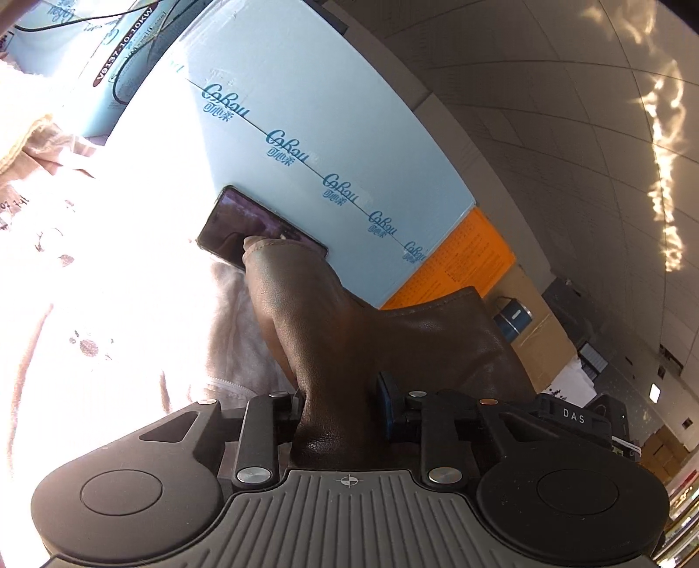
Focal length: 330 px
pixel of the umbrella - No umbrella visible.
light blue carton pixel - (331, 130)
